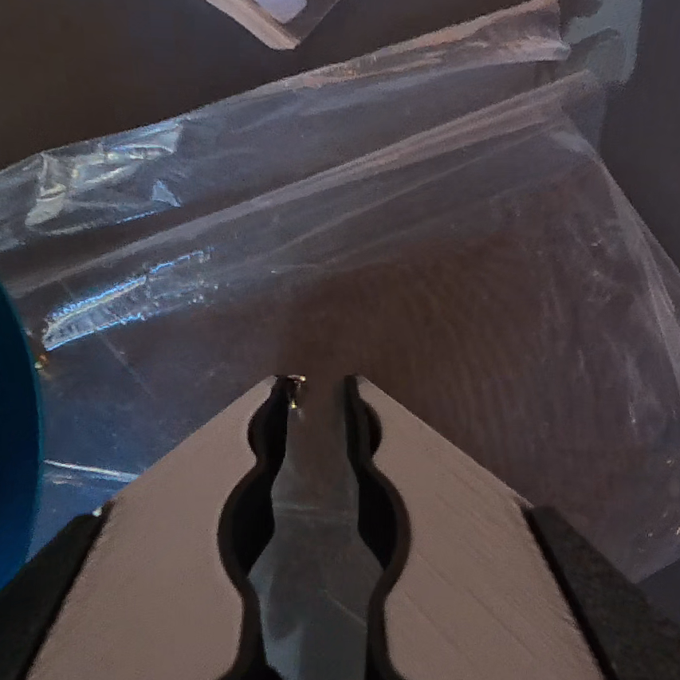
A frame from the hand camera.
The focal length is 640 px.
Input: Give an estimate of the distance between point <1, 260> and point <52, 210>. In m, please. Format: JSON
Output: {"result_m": 0.018}
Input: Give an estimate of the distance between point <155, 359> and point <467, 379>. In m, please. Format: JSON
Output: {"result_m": 0.076}
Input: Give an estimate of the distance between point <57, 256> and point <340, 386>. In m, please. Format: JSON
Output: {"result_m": 0.079}
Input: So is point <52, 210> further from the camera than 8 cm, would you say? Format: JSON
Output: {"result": true}
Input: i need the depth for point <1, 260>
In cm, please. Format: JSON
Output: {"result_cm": 16.5}
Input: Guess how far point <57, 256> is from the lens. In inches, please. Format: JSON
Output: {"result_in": 6.5}
